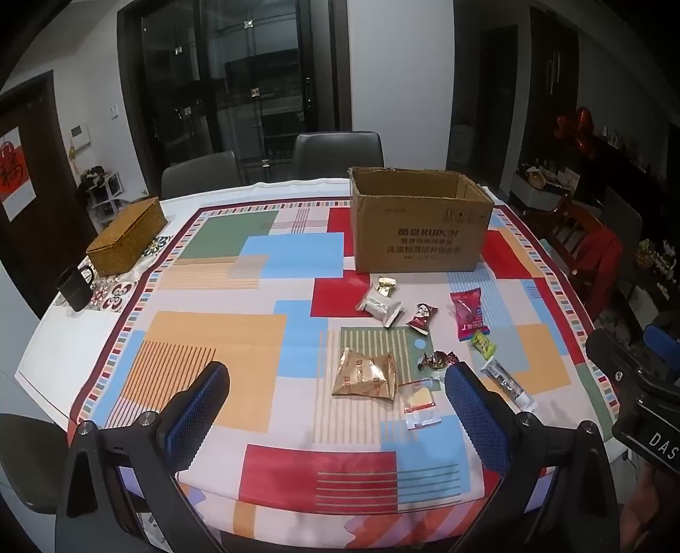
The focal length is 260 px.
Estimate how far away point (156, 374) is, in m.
0.33
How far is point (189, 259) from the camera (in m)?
0.54
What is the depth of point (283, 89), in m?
1.23
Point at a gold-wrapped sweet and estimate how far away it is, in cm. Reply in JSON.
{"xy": [362, 375], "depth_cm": 29.8}
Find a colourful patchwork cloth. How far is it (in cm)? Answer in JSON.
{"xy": [258, 286], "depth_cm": 46.0}
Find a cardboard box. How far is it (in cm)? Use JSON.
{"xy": [414, 221], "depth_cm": 38.6}
